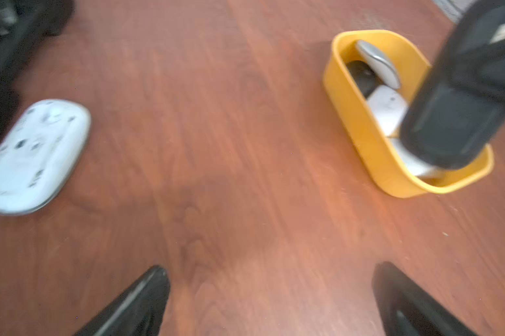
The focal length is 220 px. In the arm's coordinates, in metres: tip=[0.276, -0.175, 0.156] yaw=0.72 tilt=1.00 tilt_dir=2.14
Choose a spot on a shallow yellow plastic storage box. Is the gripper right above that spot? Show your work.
Shallow yellow plastic storage box: at (396, 182)
Spot straight below the gripper: (241, 274)
Gap right in the picture ≈ 0.180 m
Gap up in the picture ≈ 0.091 m
Picture right, in the arm's axes = (cos(yaw), sin(yaw)) = (cos(0.72), sin(0.72)) = (0.752, 0.659)
Picture up, in the arm's axes = (-sin(yaw), cos(yaw)) = (-0.659, 0.752)
Move = gap right · picture right + gap up · picture up = 0.180 · (0.752, 0.659) + 0.091 · (-0.659, 0.752) = (0.075, 0.187) m
Target = tip + move = (0.276, -0.175) + (0.075, 0.187) = (0.351, 0.012) m
Length of the move = √(0.075² + 0.187²) = 0.201 m
Lined up (within 0.02 m)? 0.201 ≥ 0.02, so no
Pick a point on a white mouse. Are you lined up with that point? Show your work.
White mouse: at (22, 176)
Spot straight below the gripper: (241, 274)
Gap right in the picture ≈ -0.199 m
Gap up in the picture ≈ 0.071 m
Picture right, in the arm's axes = (cos(yaw), sin(yaw)) = (cos(0.72), sin(0.72)) = (0.752, 0.659)
Picture up, in the arm's axes = (-sin(yaw), cos(yaw)) = (-0.659, 0.752)
Move = gap right · picture right + gap up · picture up = -0.199 · (0.752, 0.659) + 0.071 · (-0.659, 0.752) = (-0.196, -0.078) m
Target = tip + move = (0.276, -0.175) + (-0.196, -0.078) = (0.080, -0.253) m
Length of the move = √((-0.196)² + (-0.078)²) = 0.211 m
Lined up (within 0.02 m)? 0.211 ≥ 0.02, so no
